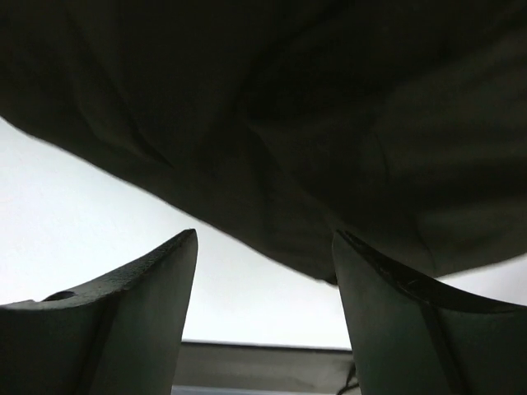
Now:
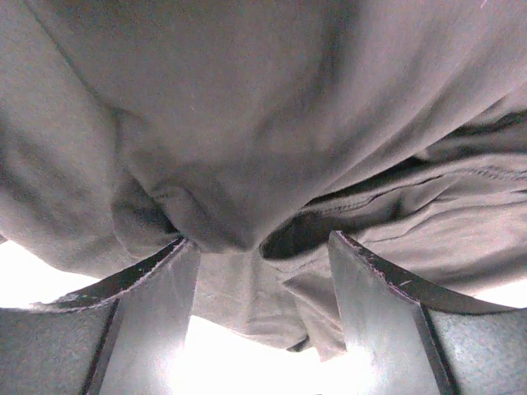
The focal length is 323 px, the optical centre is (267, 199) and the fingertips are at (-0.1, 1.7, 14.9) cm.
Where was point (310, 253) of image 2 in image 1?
[314, 120]
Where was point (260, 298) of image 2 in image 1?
[276, 202]
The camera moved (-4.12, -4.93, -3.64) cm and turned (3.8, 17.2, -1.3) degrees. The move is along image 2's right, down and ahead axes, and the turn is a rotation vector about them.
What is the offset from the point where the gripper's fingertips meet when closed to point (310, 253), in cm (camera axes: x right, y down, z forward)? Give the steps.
Same point in image 1: (314, 120)
Lens distortion: small
Without the rotation = (314, 120) rotated by (-3.8, -17.2, 1.3) degrees = (218, 142)
Parallax in y = 142 - 253 = -111 px
Pixels from centre = 142 - 199 = -57 px
Depth = (focal length * move down - pixels from centre * move ahead) / parallax = (323 * (-4.93) - (-57) * (-3.64)) / (-111) = (-1592.39 - 207.48) / (-111) = -1799.87 / (-111) = 16.2 cm
Right of the camera = (x - centre x) * depth / focal length = (310 - 267) * 16.2 / 323 = 2.2 cm
Down from the camera = (y - centre y) * depth / focal length = (253 - 199) * 16.2 / 323 = 2.7 cm
Offset = (right, down, depth) - fingertips = (2.2, 2.7, 16.2) - (-0.1, 1.7, 14.9) = (2.3, 1.0, 1.3) cm
If I closed now, would that point be between the fingertips? maybe
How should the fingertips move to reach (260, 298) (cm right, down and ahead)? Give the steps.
Same point in image 1: (276, 202)
Lens distortion: small
Without the rotation = (276, 202) rotated by (-3.8, -17.2, 1.3) degrees = (176, 223)
Parallax in x = 176 - 260 = -84 px
Pixels from centre = 176 - 267 = -91 px
Depth = (focal length * move right - pixels from centre * move ahead) / parallax = (323 * (-4.12) - (-91) * (-3.64)) / (-84) = (-1330.76 - 331.24) / (-84) = -1662 / (-84) = 19.8 cm
Right of the camera = (x - centre x) * depth / focal length = (260 - 267) * 19.8 / 323 = -0.4 cm
Down from the camera = (y - centre y) * depth / focal length = (298 - 199) * 19.8 / 323 = 6.1 cm
Offset = (right, down, depth) - fingertips = (-0.4, 6.1, 19.8) - (-0.1, 1.7, 14.9) = (-0.3, 4.4, 4.9) cm
If I closed now, would that point be between the fingertips? no
